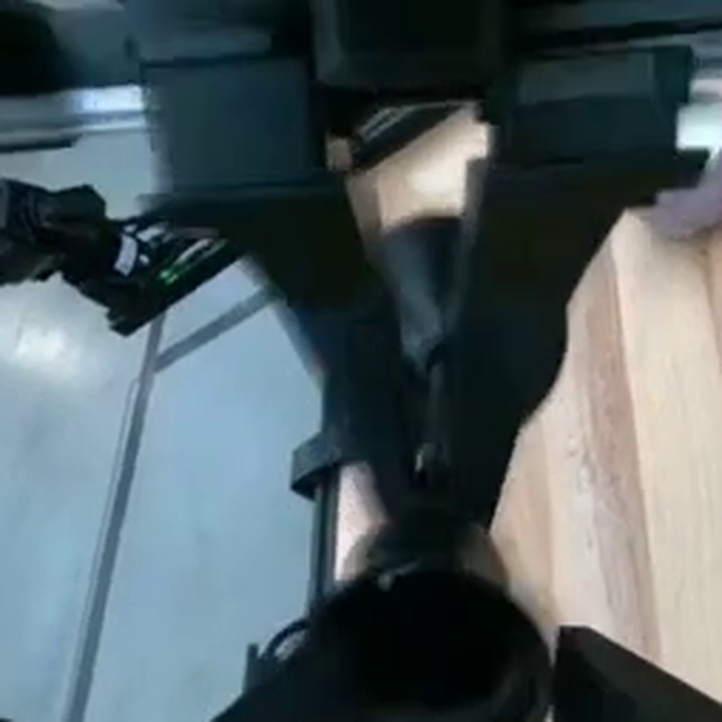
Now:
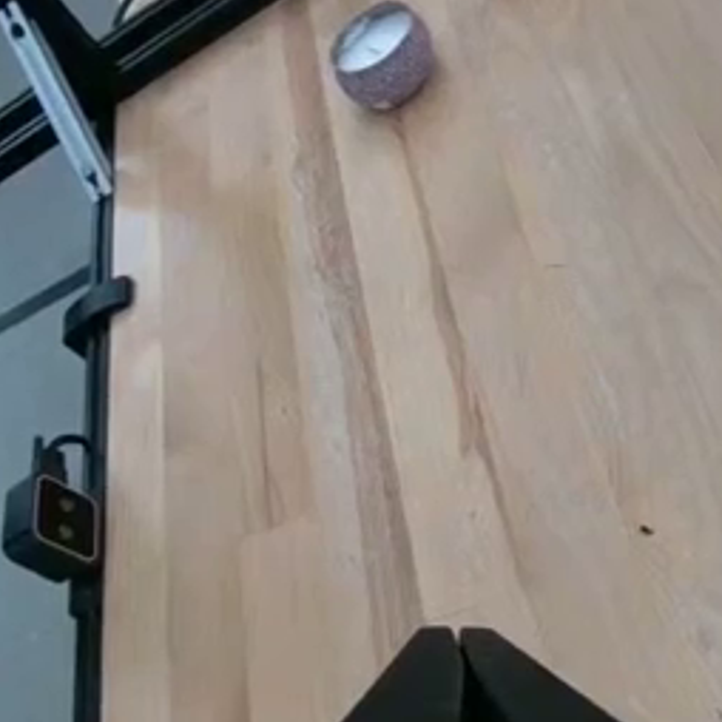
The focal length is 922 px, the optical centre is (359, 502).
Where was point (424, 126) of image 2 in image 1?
out of view
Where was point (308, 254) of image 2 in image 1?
[575, 440]
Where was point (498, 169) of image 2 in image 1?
out of view
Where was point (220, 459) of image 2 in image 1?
hidden
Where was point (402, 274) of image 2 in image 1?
[701, 504]
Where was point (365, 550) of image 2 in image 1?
out of view
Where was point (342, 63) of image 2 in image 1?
hidden
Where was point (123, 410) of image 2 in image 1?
hidden
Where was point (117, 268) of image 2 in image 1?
hidden
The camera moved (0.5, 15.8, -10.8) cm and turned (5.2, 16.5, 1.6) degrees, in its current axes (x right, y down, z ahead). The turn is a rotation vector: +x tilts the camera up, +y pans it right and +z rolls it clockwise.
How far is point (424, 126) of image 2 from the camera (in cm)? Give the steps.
Match in image 1: out of view, so can't triangulate
Depth: about 54.9 cm
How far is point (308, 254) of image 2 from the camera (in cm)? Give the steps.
Match in image 1: (575, 440)
Lens distortion: small
Without the rotation = (575, 440) rotated by (-5.2, -16.5, -1.6) degrees = (305, 523)
Disparity in y = 523 - 254 = 269 px
Pixels from centre = 523 - 502 = 21 px
Depth = (focal length * move down - pixels from centre * move ahead) / disparity = (922 * 15.8 - 21 * (-10.8)) / 269 = (14567.6 - (-226.8)) / 269 = 14794.4 / 269 = 55.0 cm
